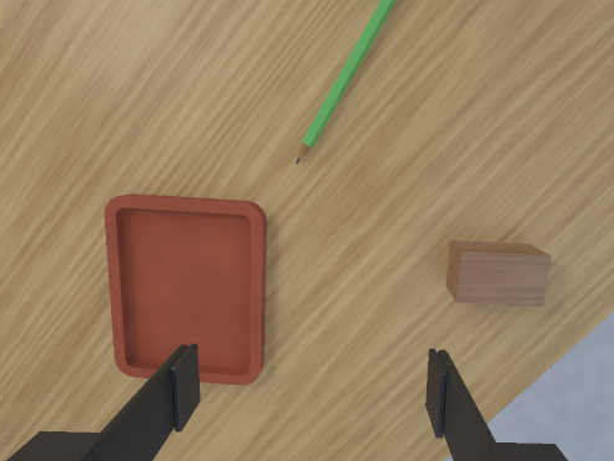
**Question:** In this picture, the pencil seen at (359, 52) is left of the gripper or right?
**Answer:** Right!

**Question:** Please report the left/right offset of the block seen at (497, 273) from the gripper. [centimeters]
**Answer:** Maybe 9.5 centimeters right.

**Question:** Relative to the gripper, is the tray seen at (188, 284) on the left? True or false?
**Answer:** true

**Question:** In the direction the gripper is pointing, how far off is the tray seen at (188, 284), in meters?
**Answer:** I'd say 0.129 meters.

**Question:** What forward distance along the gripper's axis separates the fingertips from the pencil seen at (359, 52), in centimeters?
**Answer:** I'd say 11.7 centimeters.

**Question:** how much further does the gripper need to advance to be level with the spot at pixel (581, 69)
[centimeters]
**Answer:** 12.1 centimeters ahead.

